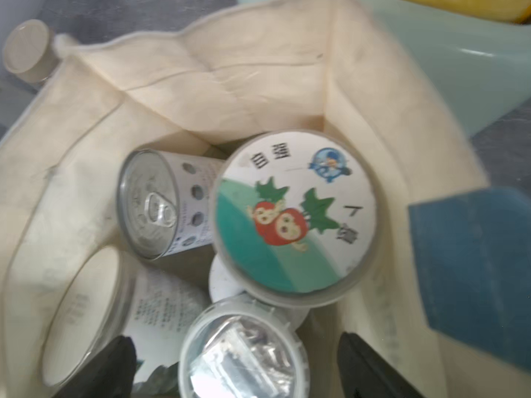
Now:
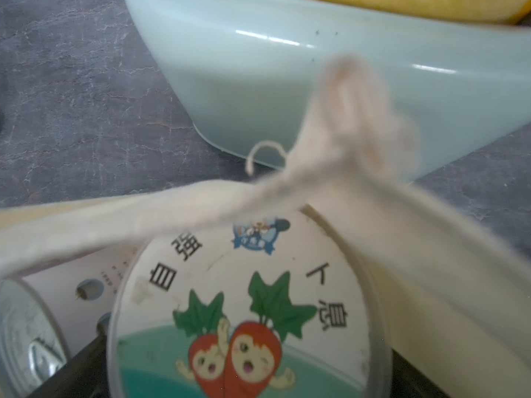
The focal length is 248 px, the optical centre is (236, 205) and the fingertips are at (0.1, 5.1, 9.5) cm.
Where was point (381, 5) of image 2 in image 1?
[424, 2]
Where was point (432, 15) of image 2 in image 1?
[460, 12]
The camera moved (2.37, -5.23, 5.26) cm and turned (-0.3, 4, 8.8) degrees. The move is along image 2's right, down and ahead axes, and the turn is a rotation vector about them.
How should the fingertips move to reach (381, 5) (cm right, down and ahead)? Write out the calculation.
In image 1: (424, 2)
Lens distortion: small, but non-square pixels can throw off triangulation
Estimated depth ≈ 10.3 cm
Right of the camera ≈ 6.0 cm
Down from the camera ≈ -7.8 cm
From the fingertips = (right, down, depth) - fingertips = (6.0, -7.8, 10.3) - (0.1, 5.1, 9.5) = (5.9, -12.9, 0.8) cm
Would closing now pinch that exact spot? no
